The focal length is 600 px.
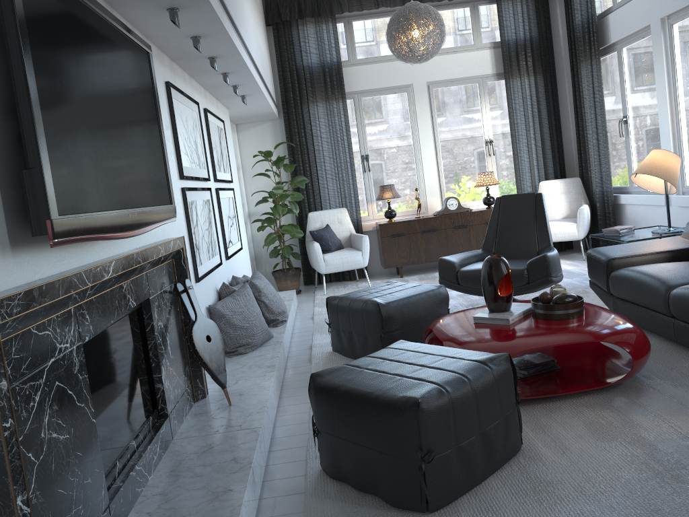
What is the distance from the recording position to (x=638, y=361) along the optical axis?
2.54 meters

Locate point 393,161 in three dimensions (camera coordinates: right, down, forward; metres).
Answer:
(0.56, -0.83, 6.76)

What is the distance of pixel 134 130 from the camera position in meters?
2.10

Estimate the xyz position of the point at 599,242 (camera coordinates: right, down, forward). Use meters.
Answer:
(2.74, 0.08, 6.41)

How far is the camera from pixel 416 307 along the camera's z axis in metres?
3.51

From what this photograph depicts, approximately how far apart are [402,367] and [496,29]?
5.53m

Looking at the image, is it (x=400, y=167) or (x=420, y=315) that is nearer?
(x=420, y=315)

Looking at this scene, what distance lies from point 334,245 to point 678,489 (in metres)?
4.53

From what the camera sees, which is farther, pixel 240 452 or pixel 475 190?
pixel 475 190

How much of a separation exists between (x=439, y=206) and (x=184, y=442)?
4.93 metres

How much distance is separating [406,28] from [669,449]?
12.6 ft

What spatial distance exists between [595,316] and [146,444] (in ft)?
6.61

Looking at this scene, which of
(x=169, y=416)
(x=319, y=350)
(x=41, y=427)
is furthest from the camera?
(x=319, y=350)

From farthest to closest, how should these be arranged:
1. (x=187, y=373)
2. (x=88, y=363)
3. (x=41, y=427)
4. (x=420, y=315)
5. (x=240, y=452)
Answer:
(x=420, y=315), (x=187, y=373), (x=240, y=452), (x=88, y=363), (x=41, y=427)

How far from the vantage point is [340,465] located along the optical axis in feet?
6.91

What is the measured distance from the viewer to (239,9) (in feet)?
12.2

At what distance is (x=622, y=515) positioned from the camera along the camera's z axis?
1.73 metres

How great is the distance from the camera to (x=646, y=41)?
530 centimetres

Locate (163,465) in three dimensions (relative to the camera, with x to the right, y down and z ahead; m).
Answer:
(-0.65, 0.82, 2.12)

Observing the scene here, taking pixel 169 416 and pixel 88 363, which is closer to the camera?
pixel 88 363

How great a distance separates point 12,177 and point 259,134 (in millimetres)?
5293

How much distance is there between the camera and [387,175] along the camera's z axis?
22.2 feet

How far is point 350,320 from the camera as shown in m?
3.59
